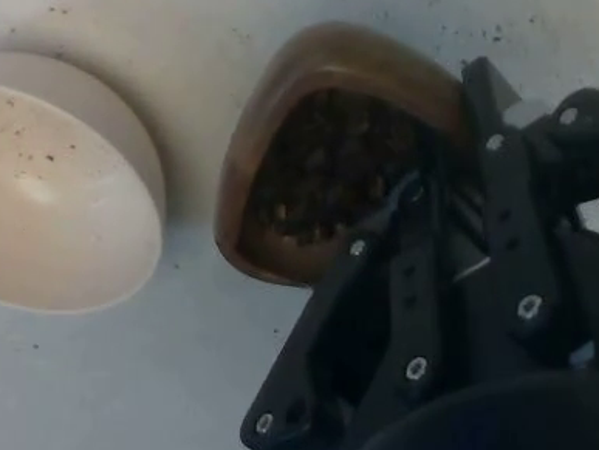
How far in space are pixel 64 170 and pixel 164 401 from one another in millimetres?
172

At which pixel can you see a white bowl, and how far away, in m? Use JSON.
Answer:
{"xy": [10, 186], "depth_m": 0.437}

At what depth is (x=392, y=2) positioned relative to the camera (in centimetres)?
35.3

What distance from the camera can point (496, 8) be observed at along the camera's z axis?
347 millimetres

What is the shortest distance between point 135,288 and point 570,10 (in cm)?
20.4

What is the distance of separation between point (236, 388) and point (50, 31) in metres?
0.229

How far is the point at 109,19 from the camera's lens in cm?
38.1

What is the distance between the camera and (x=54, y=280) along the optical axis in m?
0.424

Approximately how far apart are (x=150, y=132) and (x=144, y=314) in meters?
0.123

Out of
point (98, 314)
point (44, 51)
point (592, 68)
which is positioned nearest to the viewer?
point (592, 68)

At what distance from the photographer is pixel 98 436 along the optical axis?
0.585 meters

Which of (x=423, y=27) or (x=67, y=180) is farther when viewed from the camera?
(x=67, y=180)

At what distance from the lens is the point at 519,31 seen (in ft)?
1.152

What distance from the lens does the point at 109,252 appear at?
1.385ft

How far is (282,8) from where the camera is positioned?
36.3 cm

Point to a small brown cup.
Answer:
(319, 156)

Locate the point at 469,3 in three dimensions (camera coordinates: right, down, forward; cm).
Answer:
(6.3, -8.2, 34.8)

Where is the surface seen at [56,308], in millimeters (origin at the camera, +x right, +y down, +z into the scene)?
(-105, 36, 417)

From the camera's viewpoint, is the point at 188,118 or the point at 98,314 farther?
the point at 98,314
